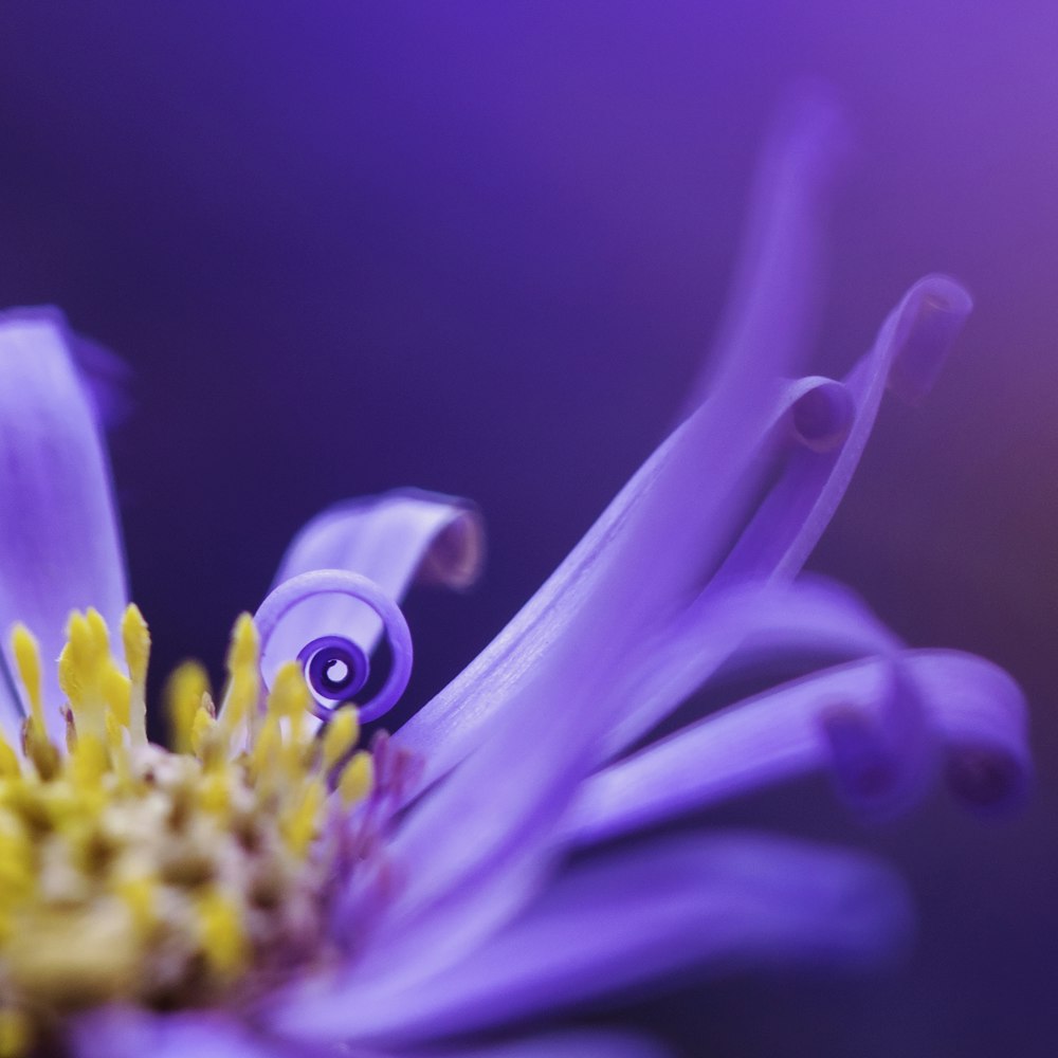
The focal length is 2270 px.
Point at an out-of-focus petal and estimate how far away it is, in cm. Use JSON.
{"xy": [678, 473], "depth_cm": 5.7}
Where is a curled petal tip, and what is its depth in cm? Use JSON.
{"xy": [927, 333], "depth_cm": 6.4}
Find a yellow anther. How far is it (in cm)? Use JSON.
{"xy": [137, 669], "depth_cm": 7.0}
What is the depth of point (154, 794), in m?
0.064
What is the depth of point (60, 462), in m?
0.077
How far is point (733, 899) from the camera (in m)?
0.047
